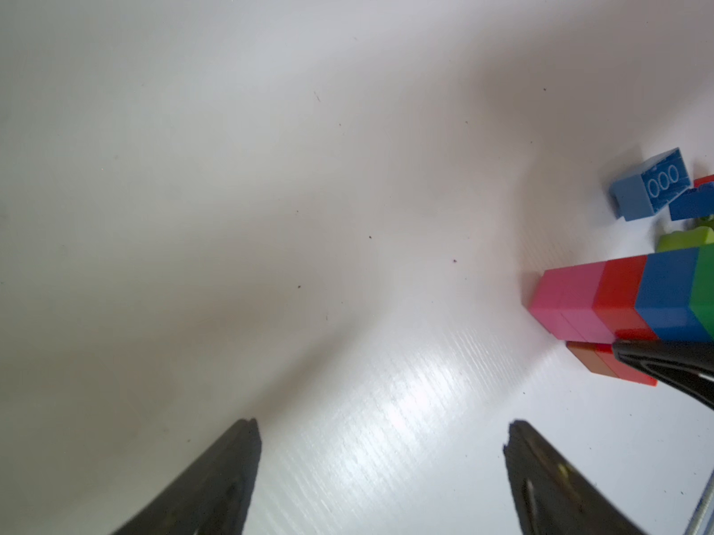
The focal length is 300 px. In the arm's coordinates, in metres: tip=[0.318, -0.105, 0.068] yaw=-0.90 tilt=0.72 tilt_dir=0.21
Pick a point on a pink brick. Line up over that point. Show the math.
Pink brick: pixel (543, 307)
Spot straight below the gripper: (341, 393)
Offset right in the picture ≈ 0.124 m
Offset up in the picture ≈ 0.041 m
Picture right, in the arm's axes = (cos(yaw), sin(yaw)) = (cos(-0.90), sin(-0.90)) = (0.622, -0.783)
Picture up, in the arm's axes = (-sin(yaw), cos(yaw)) = (0.783, 0.622)
Move = offset right × picture right + offset up × picture up = 0.124 × (0.622, -0.783) + 0.041 × (0.783, 0.622) = (0.109, -0.072) m
New position = tip + move = (0.318, -0.105) + (0.109, -0.072) = (0.427, -0.177) m
Length of the move = √(0.109² + (-0.072)²) = 0.131 m
Lined up before the move (within 0.02 m)? 0.131 ≥ 0.02, so no
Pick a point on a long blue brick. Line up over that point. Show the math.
Long blue brick: pixel (662, 305)
Spot straight below the gripper: (341, 393)
Offset right in the picture ≈ 0.130 m
Offset up in the picture ≈ 0.040 m
Picture right, in the arm's axes = (cos(yaw), sin(yaw)) = (cos(-0.90), sin(-0.90)) = (0.622, -0.783)
Picture up, in the arm's axes = (-sin(yaw), cos(yaw)) = (0.783, 0.622)
Move = offset right × picture right + offset up × picture up = 0.130 × (0.622, -0.783) + 0.040 × (0.783, 0.622) = (0.112, -0.077) m
New position = tip + move = (0.318, -0.105) + (0.112, -0.077) = (0.430, -0.182) m
Length of the move = √(0.112² + (-0.077)²) = 0.136 m
Lined up before the move (within 0.02 m)? 0.136 ≥ 0.02, so no
